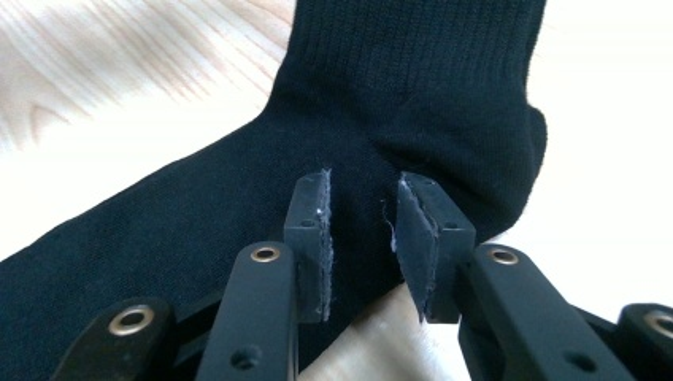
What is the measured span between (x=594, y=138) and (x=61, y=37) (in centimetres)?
25.0

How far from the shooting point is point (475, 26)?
4.30 inches

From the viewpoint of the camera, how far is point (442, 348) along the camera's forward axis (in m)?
0.095

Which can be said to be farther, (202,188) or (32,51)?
(32,51)

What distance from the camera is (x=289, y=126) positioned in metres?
0.133

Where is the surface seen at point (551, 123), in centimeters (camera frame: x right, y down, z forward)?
(8.3, -2.6, 13.2)

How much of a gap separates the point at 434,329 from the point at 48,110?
179 millimetres

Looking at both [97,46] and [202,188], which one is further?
[97,46]

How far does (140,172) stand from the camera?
0.430ft

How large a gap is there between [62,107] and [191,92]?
2.27 inches

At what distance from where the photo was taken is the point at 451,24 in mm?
111

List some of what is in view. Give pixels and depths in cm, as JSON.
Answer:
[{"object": "sock", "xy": [397, 96], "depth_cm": 12.5}]

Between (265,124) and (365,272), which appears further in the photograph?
(265,124)

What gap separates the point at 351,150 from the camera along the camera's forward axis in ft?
0.405

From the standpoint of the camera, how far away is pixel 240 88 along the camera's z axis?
5.92 inches

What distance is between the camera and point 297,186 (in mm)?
90

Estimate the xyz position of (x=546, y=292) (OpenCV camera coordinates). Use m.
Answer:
(0.036, 0.017, 0.058)

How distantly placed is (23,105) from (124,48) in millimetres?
50
